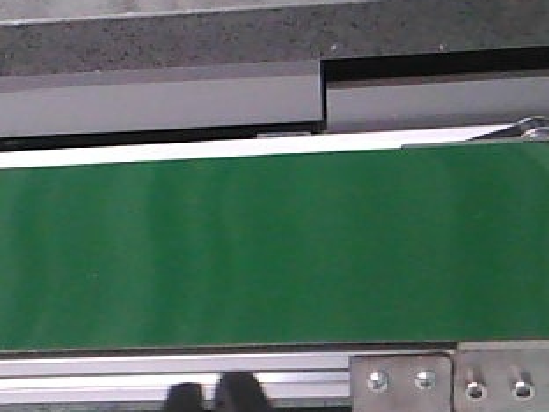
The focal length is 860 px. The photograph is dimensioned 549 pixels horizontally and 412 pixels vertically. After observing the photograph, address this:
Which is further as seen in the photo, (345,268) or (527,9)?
(527,9)

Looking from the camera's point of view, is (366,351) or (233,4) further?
(233,4)

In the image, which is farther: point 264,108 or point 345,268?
point 264,108

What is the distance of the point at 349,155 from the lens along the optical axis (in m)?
0.400

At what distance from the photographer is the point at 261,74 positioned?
553 mm

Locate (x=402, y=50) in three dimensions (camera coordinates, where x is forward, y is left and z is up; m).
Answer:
(0.530, -0.077, 0.094)

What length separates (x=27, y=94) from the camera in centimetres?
56.8

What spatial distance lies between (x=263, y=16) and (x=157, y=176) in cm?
16.7

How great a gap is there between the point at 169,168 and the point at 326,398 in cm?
15.4

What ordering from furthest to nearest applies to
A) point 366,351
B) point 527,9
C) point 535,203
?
point 527,9 → point 535,203 → point 366,351

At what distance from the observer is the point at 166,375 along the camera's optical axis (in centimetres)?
29.3

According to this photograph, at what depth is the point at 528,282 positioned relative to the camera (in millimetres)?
306

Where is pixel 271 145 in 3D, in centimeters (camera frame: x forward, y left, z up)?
(55.8, 0.2, 3.9)

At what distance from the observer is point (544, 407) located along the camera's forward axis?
280mm

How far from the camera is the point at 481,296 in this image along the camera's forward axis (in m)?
0.300

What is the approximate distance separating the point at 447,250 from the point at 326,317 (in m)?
0.060

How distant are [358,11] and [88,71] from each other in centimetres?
17.2

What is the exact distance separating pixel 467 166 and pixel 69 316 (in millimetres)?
185

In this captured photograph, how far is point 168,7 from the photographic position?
53.1 cm

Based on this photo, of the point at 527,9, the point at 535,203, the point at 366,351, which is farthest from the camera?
the point at 527,9

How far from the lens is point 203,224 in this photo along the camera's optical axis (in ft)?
1.177

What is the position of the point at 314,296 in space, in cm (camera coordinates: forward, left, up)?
(30.9, -1.4, -3.2)

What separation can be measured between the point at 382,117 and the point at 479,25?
0.273 feet
